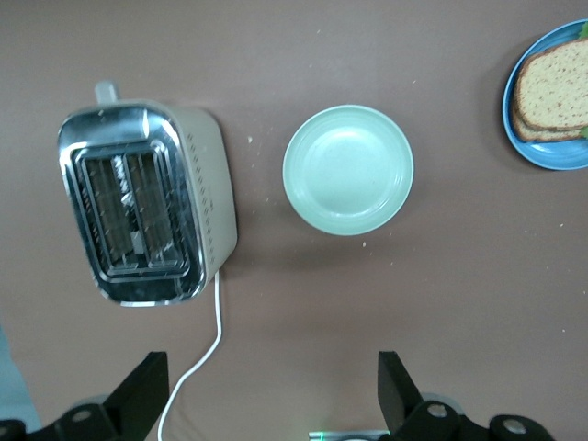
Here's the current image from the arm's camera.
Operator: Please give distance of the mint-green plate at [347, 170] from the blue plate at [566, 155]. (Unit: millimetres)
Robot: about 324 mm
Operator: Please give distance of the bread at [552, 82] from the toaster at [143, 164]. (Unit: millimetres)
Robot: about 545 mm
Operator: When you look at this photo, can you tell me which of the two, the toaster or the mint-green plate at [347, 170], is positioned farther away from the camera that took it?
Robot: the mint-green plate
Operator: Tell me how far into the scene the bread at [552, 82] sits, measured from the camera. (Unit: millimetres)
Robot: about 472 mm
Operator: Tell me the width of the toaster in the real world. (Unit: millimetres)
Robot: about 213 mm
